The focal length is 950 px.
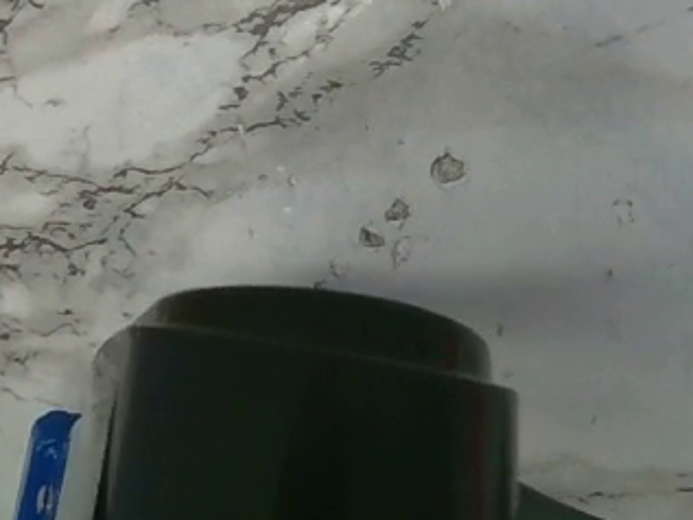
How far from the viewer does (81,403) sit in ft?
0.710

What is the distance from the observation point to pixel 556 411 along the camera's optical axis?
17.5 centimetres

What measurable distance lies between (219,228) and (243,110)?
2.5 centimetres

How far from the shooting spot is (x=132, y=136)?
0.194m

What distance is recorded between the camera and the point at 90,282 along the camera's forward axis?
20.7cm

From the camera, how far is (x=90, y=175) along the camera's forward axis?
0.655ft

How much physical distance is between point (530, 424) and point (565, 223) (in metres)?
0.037

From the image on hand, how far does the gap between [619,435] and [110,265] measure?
0.105m

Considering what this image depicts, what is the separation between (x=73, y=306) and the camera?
21.0cm

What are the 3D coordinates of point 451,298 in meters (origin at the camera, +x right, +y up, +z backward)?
(0.018, -0.007, -0.177)

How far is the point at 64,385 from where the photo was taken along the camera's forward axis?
217 millimetres

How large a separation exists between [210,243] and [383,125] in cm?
4.4

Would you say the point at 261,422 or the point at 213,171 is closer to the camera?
the point at 261,422

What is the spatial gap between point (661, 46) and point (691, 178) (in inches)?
0.81

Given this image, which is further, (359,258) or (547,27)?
(359,258)

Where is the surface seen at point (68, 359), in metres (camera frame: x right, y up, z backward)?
(-0.064, -0.023, -0.214)

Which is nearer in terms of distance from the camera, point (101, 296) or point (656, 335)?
point (656, 335)

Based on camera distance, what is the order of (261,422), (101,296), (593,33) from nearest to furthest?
1. (261,422)
2. (593,33)
3. (101,296)

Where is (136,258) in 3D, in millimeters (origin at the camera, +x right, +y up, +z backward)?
(-45, 0, -200)

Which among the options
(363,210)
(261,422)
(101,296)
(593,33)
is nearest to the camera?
(261,422)

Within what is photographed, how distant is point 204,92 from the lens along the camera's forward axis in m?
0.185

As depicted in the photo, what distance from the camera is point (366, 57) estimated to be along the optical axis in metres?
0.172
